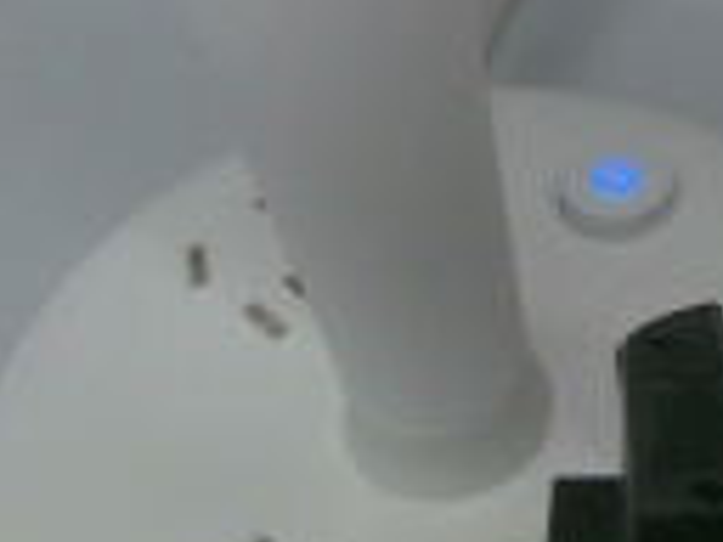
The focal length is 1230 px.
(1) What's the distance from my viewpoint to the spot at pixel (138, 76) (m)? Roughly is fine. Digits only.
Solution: 0.24
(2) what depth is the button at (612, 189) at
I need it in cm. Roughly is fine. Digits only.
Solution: 16
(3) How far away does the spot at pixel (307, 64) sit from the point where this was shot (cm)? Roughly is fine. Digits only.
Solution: 9
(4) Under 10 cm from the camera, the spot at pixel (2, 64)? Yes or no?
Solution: No.
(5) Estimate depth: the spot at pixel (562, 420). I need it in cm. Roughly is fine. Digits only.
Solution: 14
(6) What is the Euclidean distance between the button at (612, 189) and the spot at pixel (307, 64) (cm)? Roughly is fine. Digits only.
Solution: 8
